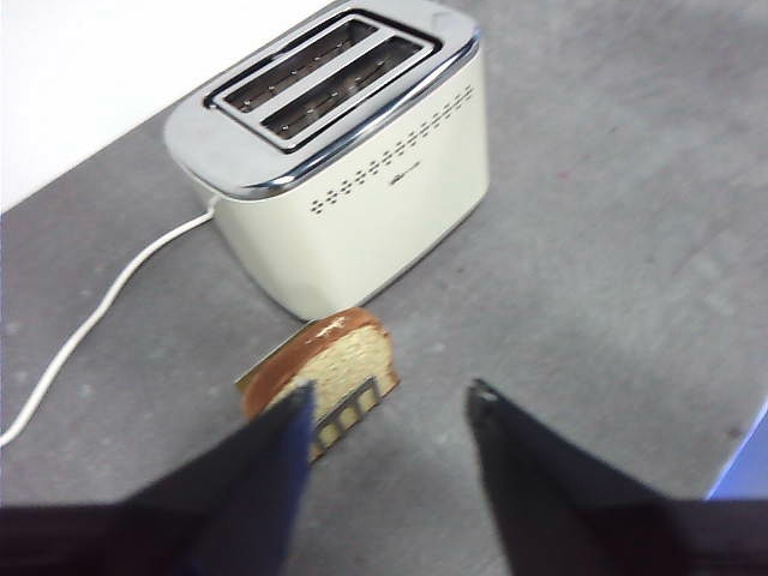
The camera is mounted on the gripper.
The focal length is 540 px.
Question: how much further forward from the jaw tips to the toaster seen at (337, 147)
[centimetres] Roughly is fine.
Answer: 26

Question: Which horizontal and vertical shift centers the end effector on the toaster seen at (337, 147) in centimetres? Roughly is fine. Use signs: + is right and up.
Answer: (-4, +3)

Question: How close are the fingertips to the bread seen at (342, 351), distance-wise in centimetres? Roughly is fine.
Answer: 22

